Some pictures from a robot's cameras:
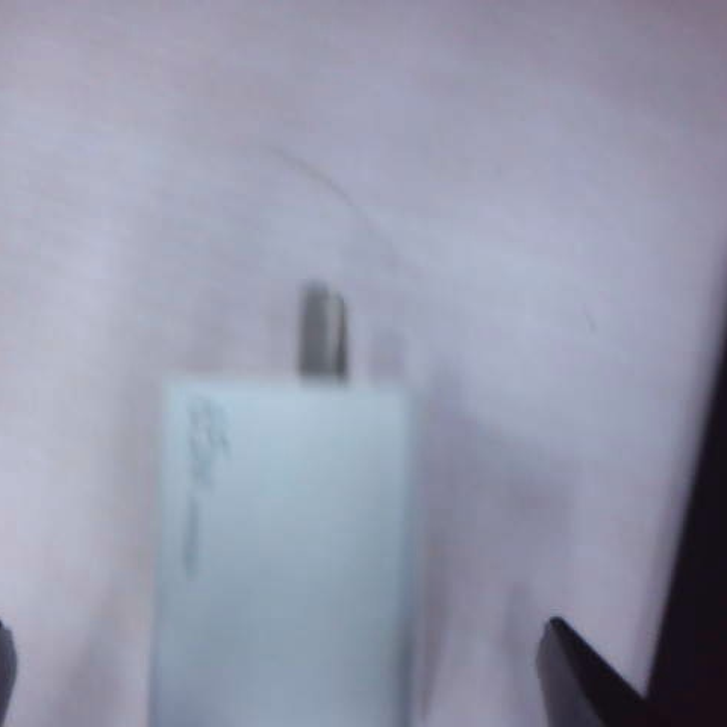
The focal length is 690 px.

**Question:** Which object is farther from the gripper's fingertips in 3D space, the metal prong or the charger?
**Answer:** The metal prong

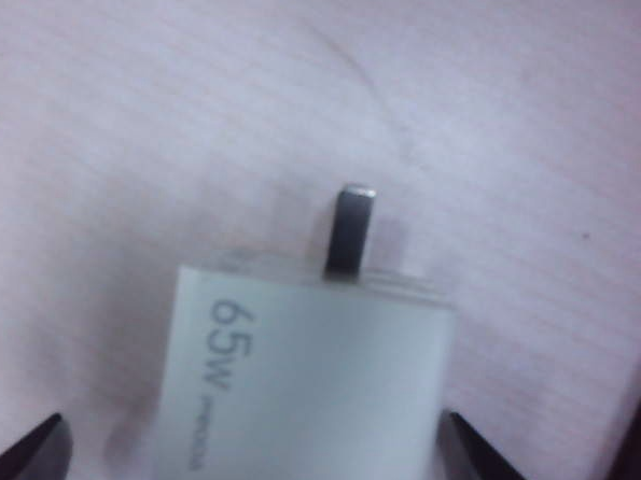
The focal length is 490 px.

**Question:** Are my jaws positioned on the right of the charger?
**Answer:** No

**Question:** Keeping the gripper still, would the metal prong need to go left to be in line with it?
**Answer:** Yes

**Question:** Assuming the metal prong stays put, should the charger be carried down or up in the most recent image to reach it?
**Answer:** Up

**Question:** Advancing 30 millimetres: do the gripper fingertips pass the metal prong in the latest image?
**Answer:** Yes

